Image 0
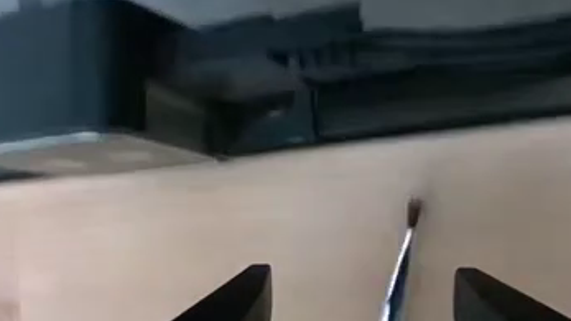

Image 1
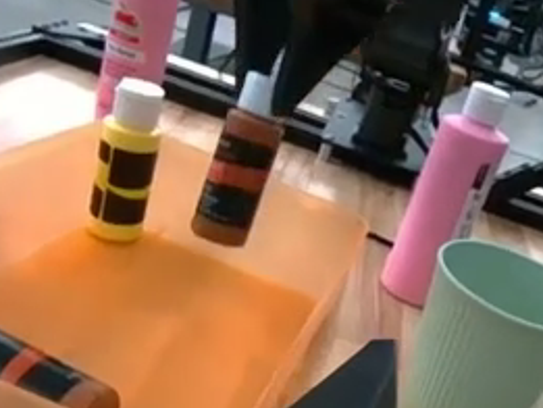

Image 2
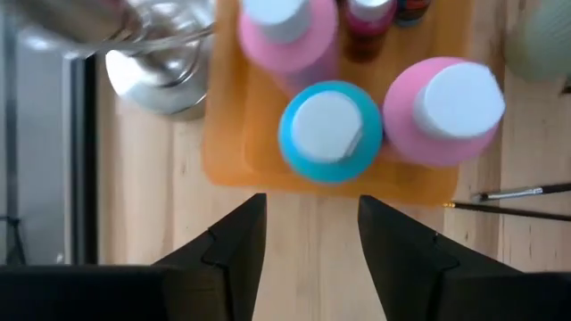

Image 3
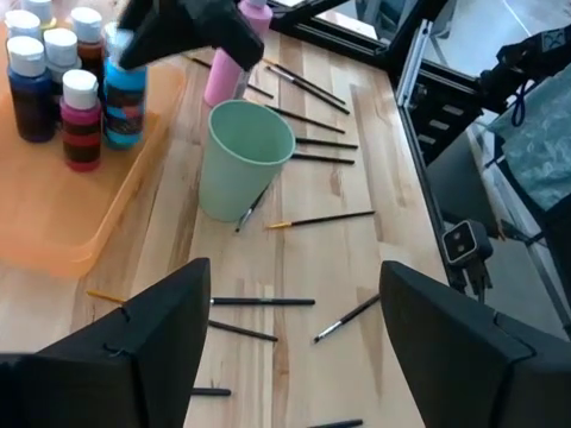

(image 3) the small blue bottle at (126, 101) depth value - 0.351 m
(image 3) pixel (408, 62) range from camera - 0.719 m
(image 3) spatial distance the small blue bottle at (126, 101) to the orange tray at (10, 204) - 0.140 m
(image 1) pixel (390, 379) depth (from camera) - 0.090 m
